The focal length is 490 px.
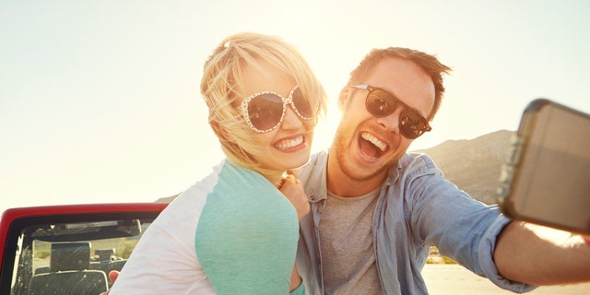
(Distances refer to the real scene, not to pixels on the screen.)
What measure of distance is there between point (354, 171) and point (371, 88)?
563mm

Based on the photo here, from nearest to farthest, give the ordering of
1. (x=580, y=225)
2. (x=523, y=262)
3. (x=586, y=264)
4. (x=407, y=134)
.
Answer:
(x=580, y=225), (x=586, y=264), (x=523, y=262), (x=407, y=134)

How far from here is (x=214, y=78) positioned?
7.26 ft

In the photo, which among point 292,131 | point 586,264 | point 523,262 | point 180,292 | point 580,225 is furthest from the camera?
point 292,131

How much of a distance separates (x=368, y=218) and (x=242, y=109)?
109 cm

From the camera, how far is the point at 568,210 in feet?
2.75

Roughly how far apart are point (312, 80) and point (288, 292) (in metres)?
1.02

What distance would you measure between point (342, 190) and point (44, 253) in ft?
6.48

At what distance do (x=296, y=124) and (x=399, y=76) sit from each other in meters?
1.06

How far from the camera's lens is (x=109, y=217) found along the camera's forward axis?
133 inches

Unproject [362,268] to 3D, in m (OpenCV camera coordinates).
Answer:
(0.38, 0.67, 2.72)

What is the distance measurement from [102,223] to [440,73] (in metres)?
2.50

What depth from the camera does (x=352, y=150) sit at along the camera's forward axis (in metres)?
3.11

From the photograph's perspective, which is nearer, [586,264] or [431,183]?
[586,264]

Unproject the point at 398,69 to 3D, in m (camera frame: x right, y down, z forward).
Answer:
(0.67, -0.50, 3.15)

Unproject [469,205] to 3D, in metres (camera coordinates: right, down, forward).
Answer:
(0.77, 0.25, 2.15)

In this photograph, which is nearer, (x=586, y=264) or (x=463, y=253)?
(x=586, y=264)

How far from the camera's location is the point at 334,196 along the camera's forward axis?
3.02 metres

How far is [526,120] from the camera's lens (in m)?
0.84

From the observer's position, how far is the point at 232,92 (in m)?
2.23

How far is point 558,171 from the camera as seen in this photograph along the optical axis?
832 mm

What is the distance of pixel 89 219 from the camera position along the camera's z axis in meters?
3.31

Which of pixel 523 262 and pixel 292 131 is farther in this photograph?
pixel 292 131
